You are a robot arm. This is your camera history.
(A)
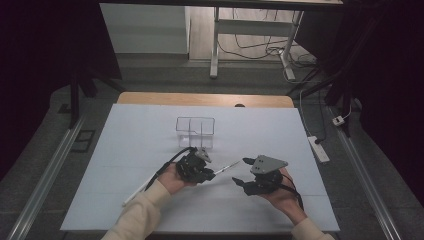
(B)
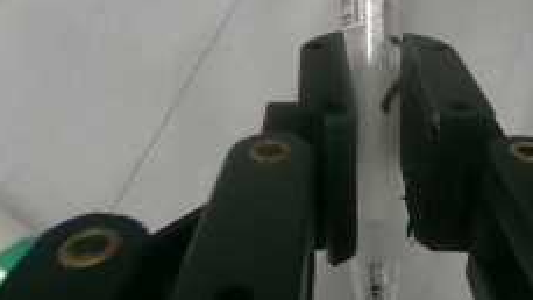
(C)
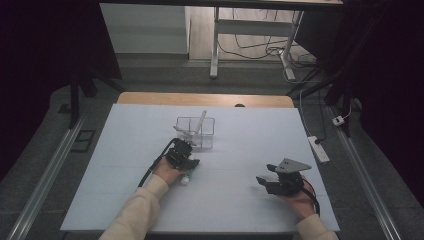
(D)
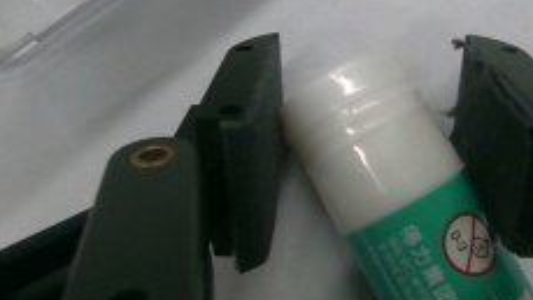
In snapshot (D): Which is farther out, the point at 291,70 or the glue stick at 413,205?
The point at 291,70

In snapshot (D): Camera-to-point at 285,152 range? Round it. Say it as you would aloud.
Ten centimetres

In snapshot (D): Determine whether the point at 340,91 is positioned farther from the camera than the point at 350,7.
No

